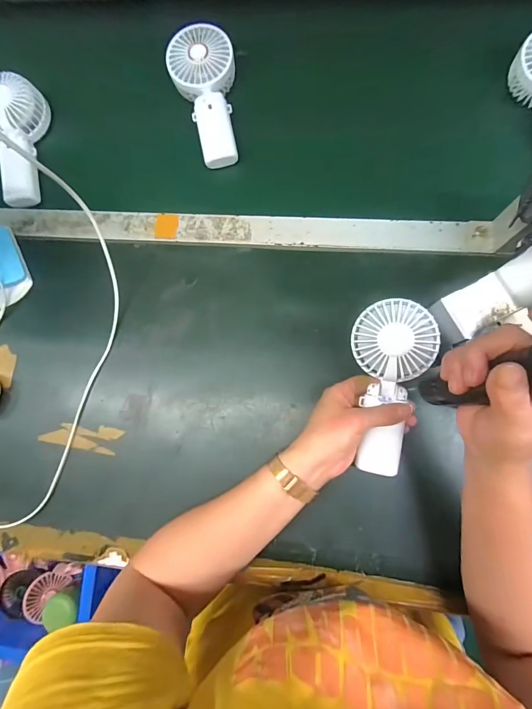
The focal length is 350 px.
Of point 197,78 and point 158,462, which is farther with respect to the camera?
point 197,78

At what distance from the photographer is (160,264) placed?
45.8 centimetres

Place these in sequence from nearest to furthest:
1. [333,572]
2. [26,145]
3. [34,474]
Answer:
[333,572] → [34,474] → [26,145]

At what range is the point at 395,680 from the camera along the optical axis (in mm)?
241

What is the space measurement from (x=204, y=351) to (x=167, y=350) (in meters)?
0.05

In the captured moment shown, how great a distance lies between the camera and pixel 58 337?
19.43 inches

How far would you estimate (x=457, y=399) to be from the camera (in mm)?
291

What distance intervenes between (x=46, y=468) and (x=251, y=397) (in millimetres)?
268

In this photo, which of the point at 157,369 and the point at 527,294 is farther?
the point at 157,369

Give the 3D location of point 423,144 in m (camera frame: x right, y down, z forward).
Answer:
(0.310, -0.412, 0.696)

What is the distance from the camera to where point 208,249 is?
18.03 inches

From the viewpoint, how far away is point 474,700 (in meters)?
0.22

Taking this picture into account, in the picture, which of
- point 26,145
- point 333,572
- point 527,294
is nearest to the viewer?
point 527,294

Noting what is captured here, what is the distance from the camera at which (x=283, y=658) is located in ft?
0.75

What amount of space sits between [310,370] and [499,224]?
27.8 cm

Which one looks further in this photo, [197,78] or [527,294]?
[197,78]

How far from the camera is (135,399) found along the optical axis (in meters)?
0.44

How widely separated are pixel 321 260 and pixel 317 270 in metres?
0.01

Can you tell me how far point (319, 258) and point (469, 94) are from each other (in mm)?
483

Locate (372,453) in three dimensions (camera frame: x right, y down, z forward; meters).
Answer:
(0.112, 0.104, 0.372)

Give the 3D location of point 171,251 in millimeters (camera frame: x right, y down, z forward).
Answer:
(-123, -135, 461)

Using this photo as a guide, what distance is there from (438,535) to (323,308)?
28.7 cm

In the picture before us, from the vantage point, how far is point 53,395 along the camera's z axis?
48.3 centimetres
